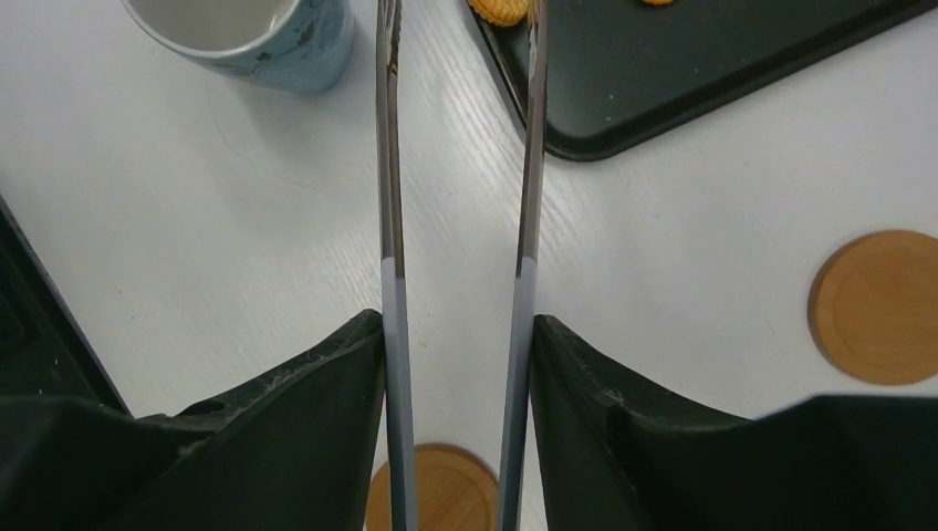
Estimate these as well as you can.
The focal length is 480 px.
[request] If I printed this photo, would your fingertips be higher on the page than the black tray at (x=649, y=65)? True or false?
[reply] false
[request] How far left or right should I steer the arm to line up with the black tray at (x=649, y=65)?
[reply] right by 108 millimeters
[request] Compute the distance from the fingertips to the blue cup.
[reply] 133 millimeters
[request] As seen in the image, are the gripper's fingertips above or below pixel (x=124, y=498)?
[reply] above
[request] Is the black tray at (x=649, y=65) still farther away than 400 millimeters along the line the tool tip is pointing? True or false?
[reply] false
